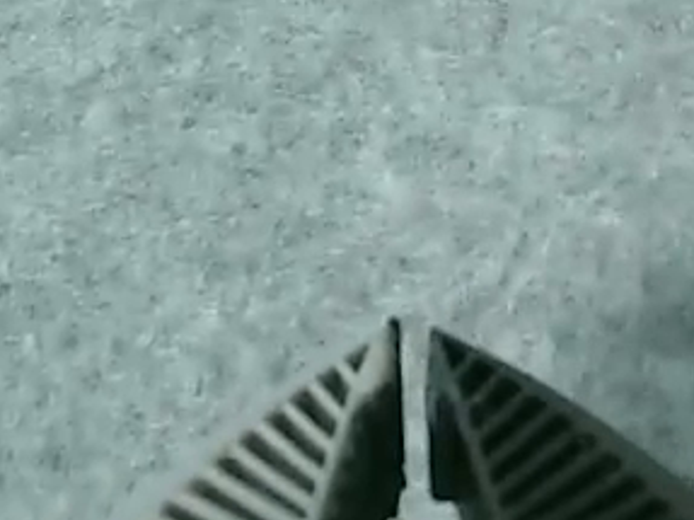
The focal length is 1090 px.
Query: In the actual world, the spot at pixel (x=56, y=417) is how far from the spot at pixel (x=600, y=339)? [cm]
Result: approx 11.0 cm
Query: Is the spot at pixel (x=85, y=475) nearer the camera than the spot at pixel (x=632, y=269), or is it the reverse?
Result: Going with the spot at pixel (x=632, y=269).
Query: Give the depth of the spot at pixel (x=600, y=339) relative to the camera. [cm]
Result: It's 19.0 cm away.
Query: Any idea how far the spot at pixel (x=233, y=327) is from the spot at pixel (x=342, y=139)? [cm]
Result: Somewhere around 4.3 cm.
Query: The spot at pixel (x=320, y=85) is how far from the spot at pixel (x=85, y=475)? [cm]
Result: Straight line: 8.9 cm.
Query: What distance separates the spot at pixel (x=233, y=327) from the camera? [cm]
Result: I'd say 22.1 cm.
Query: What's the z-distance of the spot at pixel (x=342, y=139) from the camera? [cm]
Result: About 22.5 cm.
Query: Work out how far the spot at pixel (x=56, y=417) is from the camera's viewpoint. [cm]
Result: It's 23.0 cm away.
